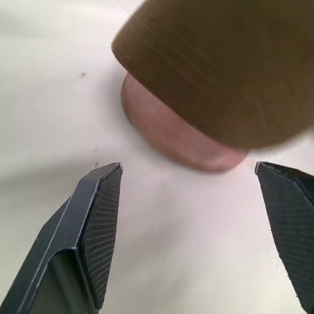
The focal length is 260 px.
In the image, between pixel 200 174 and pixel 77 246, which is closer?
pixel 77 246

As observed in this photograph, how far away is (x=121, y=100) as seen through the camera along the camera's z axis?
0.731ft

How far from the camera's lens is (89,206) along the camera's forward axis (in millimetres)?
66

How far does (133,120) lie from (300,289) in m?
0.165

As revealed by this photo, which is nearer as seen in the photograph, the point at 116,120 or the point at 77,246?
the point at 77,246

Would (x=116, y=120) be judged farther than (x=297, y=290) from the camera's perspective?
Yes

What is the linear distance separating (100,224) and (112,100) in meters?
0.165

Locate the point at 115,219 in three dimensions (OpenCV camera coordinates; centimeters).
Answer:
(-1.4, 2.1, 8.5)

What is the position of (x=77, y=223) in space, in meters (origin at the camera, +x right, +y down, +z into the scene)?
(-0.019, 0.016, 0.062)

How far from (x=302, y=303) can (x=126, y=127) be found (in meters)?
0.163

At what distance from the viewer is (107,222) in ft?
0.246

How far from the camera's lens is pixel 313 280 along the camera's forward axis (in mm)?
66

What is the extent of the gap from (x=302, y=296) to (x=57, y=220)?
0.225 feet

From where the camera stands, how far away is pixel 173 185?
0.187 metres

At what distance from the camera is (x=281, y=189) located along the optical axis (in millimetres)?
82

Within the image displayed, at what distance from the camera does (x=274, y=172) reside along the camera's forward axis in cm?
8.7

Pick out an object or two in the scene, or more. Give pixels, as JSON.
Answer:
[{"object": "brim", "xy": [174, 140]}]

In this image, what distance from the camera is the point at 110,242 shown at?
0.257ft
